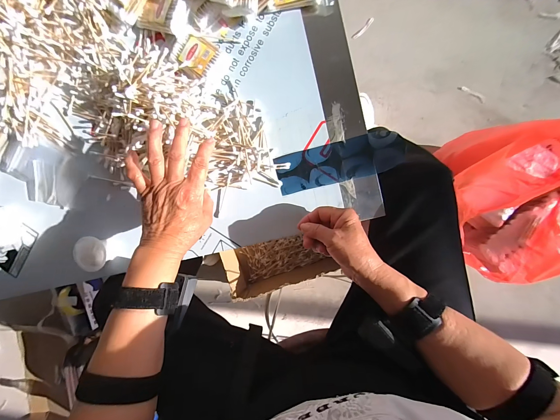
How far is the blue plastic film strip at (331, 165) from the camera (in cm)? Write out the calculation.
Edges: (278, 180), (403, 143)
Real size ≈ 19.8 cm
Size in pixels = √((403 − 278)² + (180 − 143)²) = 130 px
Focal length ≈ 250 px
Distance = focal length × real size / size in pixels = 250 × 19.8 / 130 = 38.1 cm
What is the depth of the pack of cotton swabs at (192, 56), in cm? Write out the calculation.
Edges: (176, 41), (210, 66)
Real size ≈ 6.4 cm
Size in pixels = √((210 − 176)² + (66 − 41)²) = 42 px
Distance = focal length × real size / size in pixels = 250 × 6.4 / 42 = 38.1 cm
